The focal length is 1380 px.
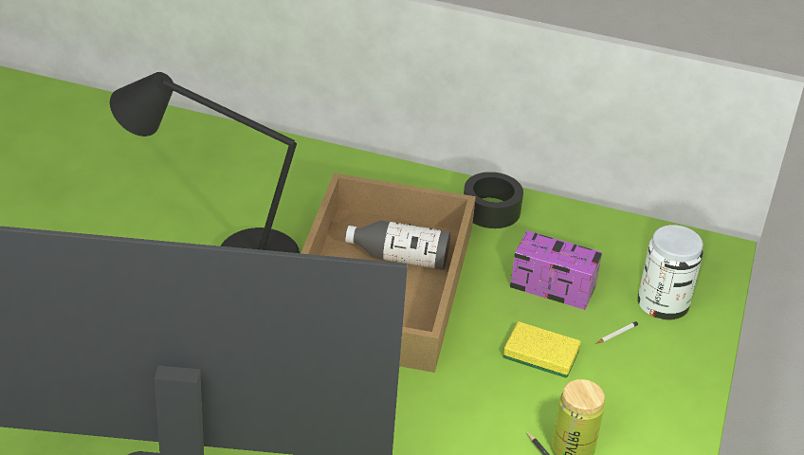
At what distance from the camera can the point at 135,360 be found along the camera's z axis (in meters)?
1.793

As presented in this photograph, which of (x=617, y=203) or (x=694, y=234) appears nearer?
(x=694, y=234)

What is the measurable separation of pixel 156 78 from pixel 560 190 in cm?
87.9

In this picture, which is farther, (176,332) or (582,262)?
(582,262)

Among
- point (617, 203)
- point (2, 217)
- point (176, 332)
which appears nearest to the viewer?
point (176, 332)

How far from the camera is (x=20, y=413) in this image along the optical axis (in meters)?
1.872

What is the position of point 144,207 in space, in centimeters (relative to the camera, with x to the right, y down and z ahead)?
(-46.6, -3.7, 249.9)

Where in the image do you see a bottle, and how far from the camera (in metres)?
(402,243), 2.369 metres

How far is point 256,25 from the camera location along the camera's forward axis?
2.708 m

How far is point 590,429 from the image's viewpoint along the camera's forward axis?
79.82 inches

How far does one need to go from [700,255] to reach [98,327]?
3.364ft

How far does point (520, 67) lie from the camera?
2582 millimetres

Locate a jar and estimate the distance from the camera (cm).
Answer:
(578, 418), 201.1 cm

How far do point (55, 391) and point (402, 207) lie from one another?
837mm

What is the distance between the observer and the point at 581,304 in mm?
2345

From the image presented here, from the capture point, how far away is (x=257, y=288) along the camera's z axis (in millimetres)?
1700

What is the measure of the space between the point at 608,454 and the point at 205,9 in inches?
48.01

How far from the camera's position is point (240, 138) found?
2683mm

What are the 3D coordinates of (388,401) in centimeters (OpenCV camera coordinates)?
(-1.8, 22.8, 180.6)
